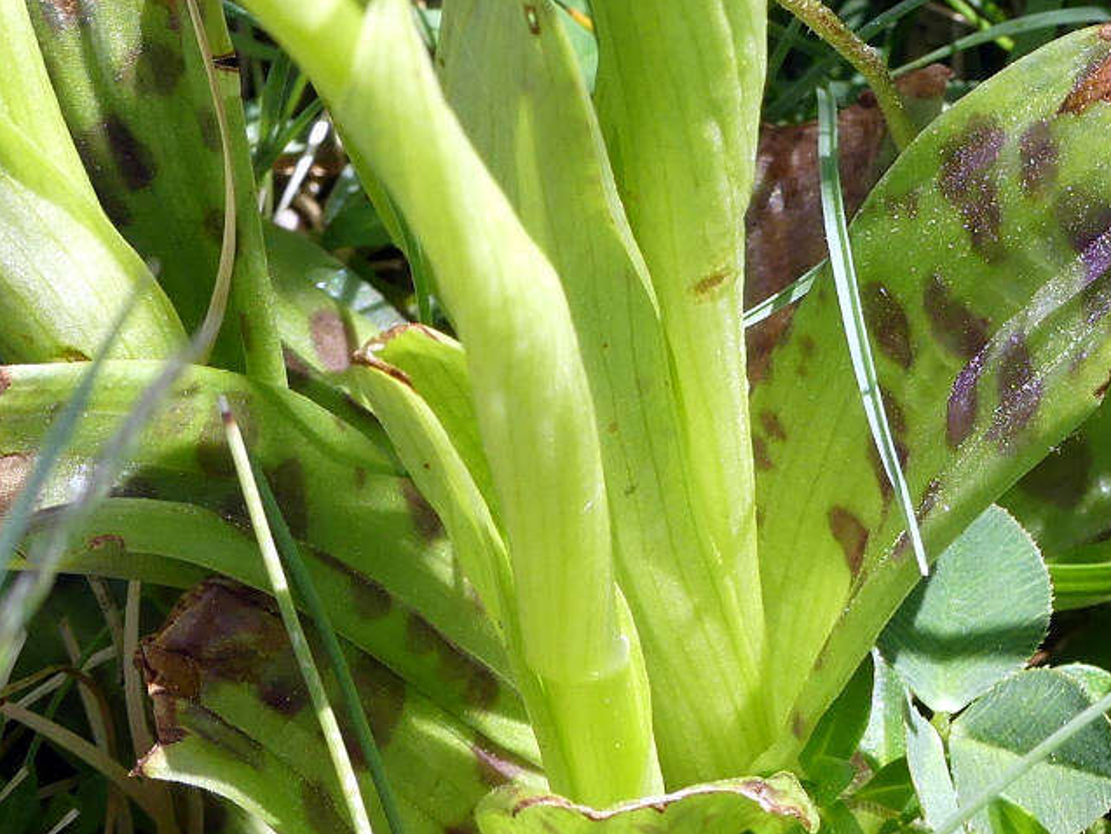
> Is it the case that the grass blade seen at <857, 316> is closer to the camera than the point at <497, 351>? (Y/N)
N
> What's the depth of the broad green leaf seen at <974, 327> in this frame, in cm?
27.1
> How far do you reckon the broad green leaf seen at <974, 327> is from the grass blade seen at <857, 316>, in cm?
1.3
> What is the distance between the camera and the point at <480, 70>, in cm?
23.7
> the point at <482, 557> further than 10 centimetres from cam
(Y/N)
Y
